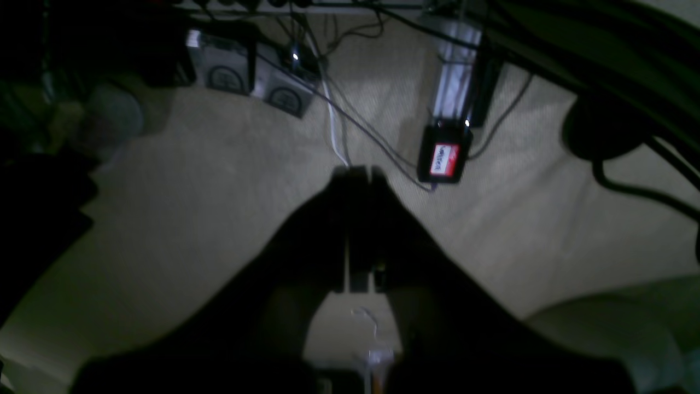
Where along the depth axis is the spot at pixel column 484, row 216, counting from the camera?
about 44.9 cm

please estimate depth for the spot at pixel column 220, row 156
about 41.6 cm

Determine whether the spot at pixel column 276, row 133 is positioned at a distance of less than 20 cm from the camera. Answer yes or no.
no

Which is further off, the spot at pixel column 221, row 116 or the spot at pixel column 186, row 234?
the spot at pixel column 186, row 234

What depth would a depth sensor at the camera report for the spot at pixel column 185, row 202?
about 46.4 cm

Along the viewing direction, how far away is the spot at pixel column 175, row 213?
about 47.7 cm

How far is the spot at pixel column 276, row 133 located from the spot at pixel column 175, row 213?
about 23.0 cm

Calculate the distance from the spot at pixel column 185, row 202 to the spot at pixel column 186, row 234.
about 6.9 cm

